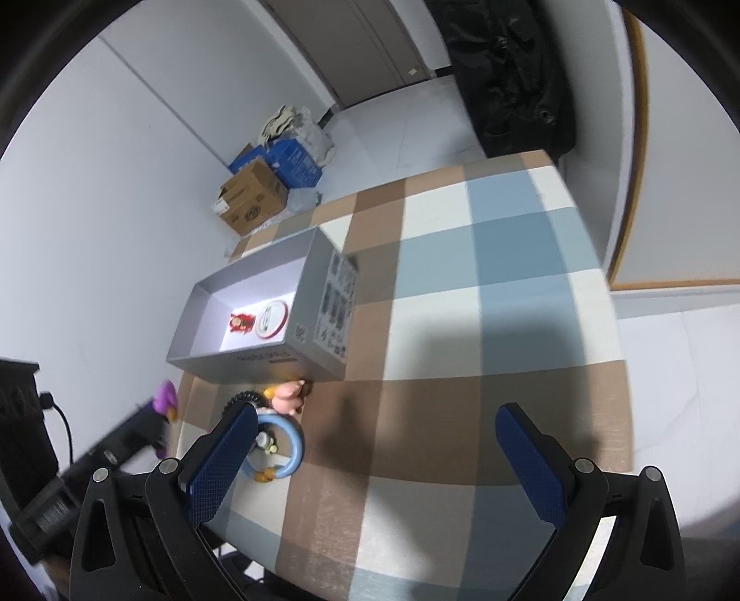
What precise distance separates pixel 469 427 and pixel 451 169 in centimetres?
24.6

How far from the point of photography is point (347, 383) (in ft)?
0.64

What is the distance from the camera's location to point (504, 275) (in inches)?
6.96

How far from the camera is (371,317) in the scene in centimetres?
21.4

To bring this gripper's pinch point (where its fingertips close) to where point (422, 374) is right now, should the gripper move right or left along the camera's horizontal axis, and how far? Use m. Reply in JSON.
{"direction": "right", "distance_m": 0.027}

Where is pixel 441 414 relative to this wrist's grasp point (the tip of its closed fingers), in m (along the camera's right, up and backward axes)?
(0.035, -0.017, -0.025)

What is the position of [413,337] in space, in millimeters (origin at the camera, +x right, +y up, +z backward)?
(23, -11, -188)

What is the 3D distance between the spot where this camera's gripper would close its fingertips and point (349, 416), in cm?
6.2

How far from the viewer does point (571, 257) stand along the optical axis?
0.16 meters

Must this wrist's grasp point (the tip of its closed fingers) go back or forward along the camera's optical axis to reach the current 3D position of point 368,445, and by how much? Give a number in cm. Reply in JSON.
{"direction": "forward", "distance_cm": 3.6}

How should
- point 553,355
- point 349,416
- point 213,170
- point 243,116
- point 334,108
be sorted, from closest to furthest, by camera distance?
point 553,355, point 349,416, point 213,170, point 243,116, point 334,108

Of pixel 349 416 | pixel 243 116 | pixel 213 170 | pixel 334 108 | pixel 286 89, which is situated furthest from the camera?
pixel 334 108

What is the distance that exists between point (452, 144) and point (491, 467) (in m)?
1.25

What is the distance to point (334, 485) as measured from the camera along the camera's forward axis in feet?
0.52

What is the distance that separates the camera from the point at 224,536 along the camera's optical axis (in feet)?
0.55

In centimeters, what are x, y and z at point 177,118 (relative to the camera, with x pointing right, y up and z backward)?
(-91.9, 93.0, -80.4)

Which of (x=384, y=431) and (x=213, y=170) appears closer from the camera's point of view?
(x=384, y=431)

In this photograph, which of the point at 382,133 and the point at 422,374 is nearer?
the point at 422,374

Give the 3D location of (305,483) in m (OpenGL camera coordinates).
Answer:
(-0.050, -0.111, -0.169)

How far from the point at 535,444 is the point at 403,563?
0.365 ft

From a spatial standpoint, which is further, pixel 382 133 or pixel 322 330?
pixel 382 133

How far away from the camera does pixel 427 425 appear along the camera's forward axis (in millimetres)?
155

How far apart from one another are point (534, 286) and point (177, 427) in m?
0.39

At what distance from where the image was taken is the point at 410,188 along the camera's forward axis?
10.73 inches

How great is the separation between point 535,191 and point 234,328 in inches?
12.19

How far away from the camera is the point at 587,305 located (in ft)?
0.45

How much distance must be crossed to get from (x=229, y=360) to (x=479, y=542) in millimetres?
202
